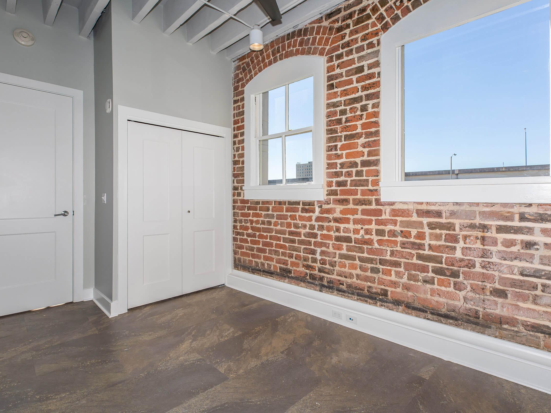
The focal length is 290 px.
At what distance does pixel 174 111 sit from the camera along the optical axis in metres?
3.56

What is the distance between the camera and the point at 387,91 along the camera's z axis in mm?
2570

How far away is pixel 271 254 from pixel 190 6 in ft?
9.31

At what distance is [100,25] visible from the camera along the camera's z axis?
3332 millimetres

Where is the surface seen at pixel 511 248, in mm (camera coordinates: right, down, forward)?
(1642, 292, 2049)

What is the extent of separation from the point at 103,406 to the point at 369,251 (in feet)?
7.48

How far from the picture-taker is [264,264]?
3.76m

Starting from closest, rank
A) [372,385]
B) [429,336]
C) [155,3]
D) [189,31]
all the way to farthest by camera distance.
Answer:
[372,385] → [429,336] → [155,3] → [189,31]

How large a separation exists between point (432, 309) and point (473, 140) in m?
1.37

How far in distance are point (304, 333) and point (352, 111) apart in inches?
83.9

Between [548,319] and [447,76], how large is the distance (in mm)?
1887

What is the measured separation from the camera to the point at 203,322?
2948 millimetres

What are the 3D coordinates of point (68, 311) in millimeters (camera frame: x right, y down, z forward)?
(-2253, 1148, 3207)

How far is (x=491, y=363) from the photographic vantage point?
6.79ft

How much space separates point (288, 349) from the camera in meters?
2.44

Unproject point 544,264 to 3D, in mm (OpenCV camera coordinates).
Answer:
(1776, 385, 1945)

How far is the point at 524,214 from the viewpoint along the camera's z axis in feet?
6.57

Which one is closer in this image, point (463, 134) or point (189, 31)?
point (463, 134)

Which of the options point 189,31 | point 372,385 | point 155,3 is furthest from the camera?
point 189,31

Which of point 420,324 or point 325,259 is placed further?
point 325,259

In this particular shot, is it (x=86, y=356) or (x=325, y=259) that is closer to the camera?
(x=86, y=356)

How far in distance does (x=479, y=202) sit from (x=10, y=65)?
4.57 meters

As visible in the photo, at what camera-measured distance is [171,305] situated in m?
3.38
